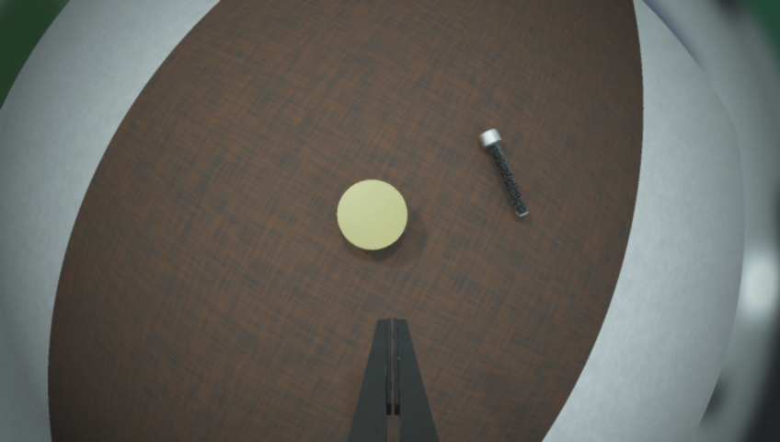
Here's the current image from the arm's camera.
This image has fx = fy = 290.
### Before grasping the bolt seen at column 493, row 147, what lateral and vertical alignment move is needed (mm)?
91 to the right and 33 up

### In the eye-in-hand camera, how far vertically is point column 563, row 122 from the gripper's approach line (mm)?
57 up

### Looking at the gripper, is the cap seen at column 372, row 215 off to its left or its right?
left

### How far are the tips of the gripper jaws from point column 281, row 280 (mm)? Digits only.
134

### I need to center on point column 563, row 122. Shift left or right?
right

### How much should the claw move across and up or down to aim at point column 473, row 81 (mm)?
85 to the right and 88 up

